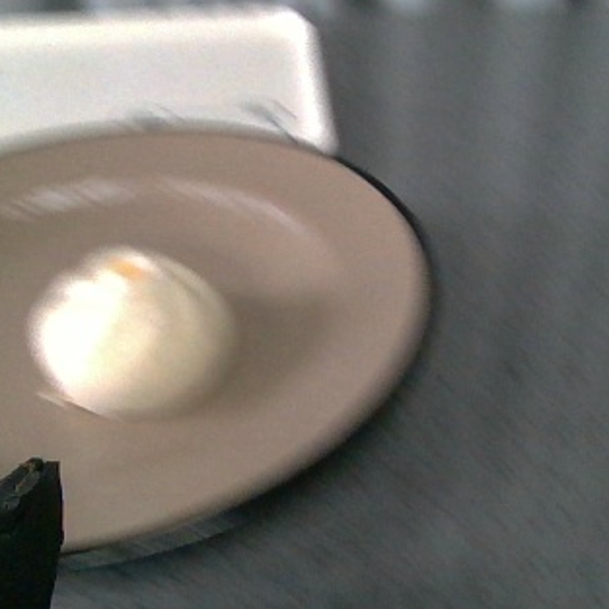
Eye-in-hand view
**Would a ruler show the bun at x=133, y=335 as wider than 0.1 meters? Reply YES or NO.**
NO

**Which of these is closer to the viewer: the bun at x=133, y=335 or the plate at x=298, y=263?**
The bun, by the look of it.

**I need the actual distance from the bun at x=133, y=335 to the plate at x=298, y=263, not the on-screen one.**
Roughly 0.077 meters in a straight line.

